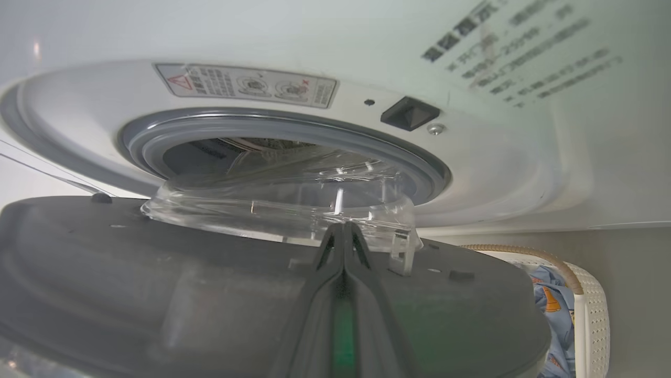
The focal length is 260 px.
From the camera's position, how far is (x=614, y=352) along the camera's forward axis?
0.315 m

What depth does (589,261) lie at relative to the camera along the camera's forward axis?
38.2 cm

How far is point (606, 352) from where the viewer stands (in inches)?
12.17

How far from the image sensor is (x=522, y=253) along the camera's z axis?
380mm

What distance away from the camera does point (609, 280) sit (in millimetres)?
363

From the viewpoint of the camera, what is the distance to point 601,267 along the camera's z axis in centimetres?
37.4
